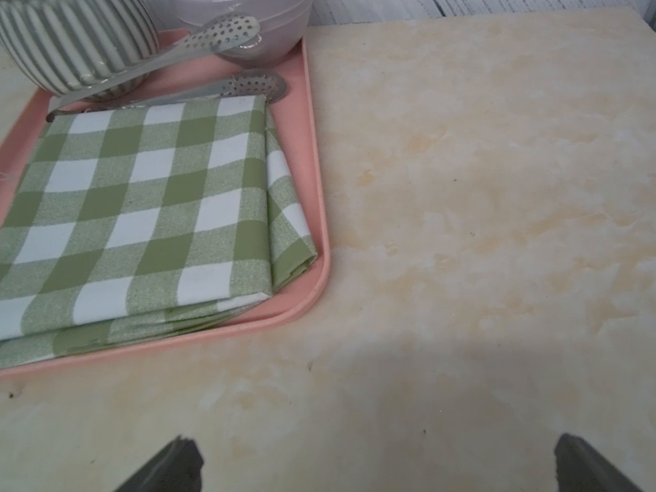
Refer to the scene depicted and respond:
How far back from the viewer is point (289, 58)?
0.327 m

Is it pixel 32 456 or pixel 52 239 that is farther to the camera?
pixel 52 239

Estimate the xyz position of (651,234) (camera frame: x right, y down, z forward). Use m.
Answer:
(0.181, -0.005, 0.185)

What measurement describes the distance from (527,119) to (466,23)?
144 millimetres

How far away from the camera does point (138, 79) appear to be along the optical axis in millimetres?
311

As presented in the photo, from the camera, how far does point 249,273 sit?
186 mm

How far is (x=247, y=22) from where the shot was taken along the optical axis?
251mm

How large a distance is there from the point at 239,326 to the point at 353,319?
0.173 ft

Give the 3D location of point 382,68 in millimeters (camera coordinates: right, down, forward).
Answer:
(48, -141, 310)

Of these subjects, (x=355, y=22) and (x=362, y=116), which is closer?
(x=362, y=116)

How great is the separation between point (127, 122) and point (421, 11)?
28.5 cm

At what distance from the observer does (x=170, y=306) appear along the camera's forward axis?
0.187m

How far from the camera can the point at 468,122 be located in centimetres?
25.5

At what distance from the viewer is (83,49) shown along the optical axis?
287mm

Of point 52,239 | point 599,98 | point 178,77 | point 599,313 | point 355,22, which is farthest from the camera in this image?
point 355,22

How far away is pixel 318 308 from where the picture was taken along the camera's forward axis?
19.2 centimetres

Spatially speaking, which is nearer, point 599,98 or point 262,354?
point 262,354

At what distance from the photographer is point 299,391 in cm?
17.2

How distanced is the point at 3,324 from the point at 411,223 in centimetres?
20.5

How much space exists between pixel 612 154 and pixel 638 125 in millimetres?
39

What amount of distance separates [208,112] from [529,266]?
223mm

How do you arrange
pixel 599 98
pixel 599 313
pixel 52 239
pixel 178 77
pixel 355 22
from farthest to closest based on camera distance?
pixel 355 22 > pixel 178 77 > pixel 599 98 > pixel 52 239 > pixel 599 313

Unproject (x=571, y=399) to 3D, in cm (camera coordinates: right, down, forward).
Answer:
(10.5, 6.2, 14.9)
